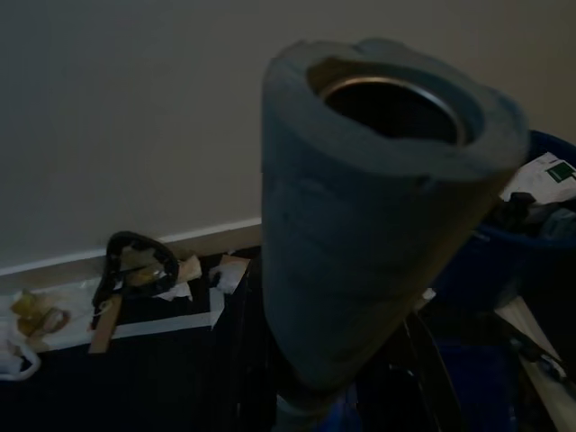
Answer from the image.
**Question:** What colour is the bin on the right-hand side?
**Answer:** The bin is dark blue.

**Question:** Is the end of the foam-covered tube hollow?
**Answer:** Yes, it's hollow.

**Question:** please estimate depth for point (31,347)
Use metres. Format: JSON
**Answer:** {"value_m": 0.720}

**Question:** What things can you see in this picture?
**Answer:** A foam-covered tube, a blue bin, a wall, and scattered scraps

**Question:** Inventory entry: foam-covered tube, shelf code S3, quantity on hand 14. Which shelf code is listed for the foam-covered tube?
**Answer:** The listed shelf code is S3.

